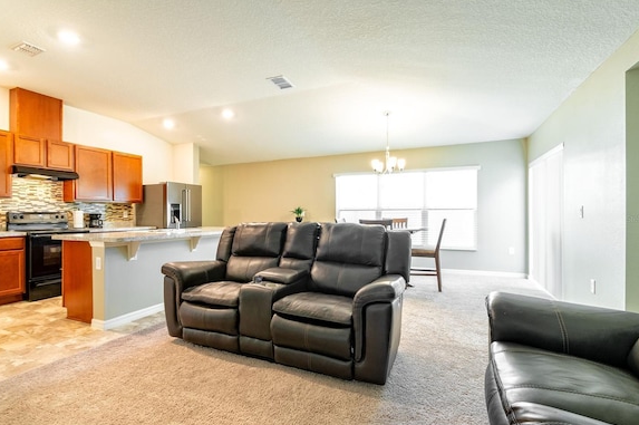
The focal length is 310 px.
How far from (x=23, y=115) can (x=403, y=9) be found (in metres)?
5.10

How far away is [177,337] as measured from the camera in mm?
2658

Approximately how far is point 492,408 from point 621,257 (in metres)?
2.25

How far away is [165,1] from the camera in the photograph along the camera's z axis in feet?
8.50

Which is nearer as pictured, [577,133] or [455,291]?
[577,133]

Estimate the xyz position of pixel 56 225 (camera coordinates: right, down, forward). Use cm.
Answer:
(-401, 21, 453)

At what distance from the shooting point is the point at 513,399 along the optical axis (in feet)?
3.44

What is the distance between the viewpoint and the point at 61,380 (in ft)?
6.45

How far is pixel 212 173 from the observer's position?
8049mm

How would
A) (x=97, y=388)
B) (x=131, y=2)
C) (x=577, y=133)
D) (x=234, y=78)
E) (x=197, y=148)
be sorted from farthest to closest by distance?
(x=197, y=148)
(x=234, y=78)
(x=577, y=133)
(x=131, y=2)
(x=97, y=388)

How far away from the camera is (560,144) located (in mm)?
3838

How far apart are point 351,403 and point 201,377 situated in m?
1.02

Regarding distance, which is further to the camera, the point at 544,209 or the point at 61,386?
the point at 544,209

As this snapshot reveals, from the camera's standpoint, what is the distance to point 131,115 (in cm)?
540

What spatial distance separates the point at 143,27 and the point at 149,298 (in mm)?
2795

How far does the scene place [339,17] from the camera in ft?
8.88

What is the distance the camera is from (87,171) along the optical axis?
4.89 meters

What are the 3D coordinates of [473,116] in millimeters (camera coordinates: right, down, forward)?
(2319, -1448, 4784)

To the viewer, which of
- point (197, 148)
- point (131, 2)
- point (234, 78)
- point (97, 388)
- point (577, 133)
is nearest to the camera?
point (97, 388)

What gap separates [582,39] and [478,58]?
760 mm

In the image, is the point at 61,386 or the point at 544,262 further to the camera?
the point at 544,262

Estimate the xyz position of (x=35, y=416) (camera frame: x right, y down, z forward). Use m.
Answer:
(-1.55, 1.11, 1.60)

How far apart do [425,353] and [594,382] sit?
1.43 metres
